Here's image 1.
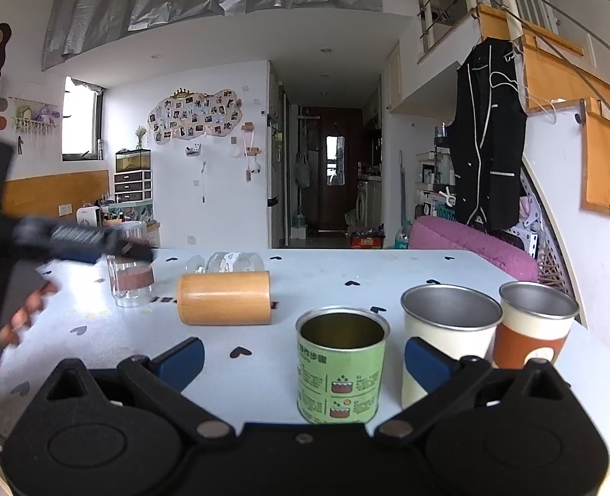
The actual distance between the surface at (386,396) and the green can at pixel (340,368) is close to 0.3 ft.
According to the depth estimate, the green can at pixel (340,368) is 0.7 ft from the camera.
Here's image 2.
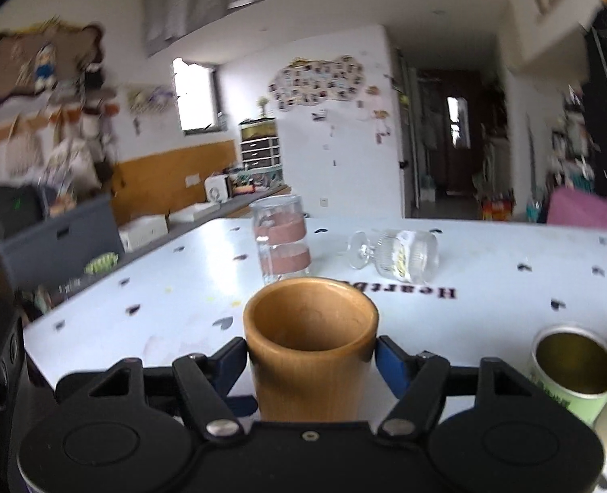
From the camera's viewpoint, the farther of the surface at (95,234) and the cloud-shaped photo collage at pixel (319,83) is the cloud-shaped photo collage at pixel (319,83).
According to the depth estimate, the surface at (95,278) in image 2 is 3.9 ft from the camera.
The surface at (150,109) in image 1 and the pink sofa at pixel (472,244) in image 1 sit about 9.6 ft from each other.
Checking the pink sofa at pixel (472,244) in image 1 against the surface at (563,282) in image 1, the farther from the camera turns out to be the pink sofa at pixel (472,244) in image 1.
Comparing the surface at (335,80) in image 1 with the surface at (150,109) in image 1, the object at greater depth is the surface at (335,80) in image 1.
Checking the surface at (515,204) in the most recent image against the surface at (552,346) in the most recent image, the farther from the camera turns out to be the surface at (515,204) in the most recent image.
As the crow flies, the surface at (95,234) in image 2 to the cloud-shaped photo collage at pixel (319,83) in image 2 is 7.2 ft.
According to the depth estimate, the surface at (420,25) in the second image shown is 6.4 ft from the camera.
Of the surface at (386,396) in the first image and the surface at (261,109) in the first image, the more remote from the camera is the surface at (261,109) in the first image.
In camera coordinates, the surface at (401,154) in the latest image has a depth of 8.1 ft.
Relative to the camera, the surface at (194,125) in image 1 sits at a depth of 8.5 ft.
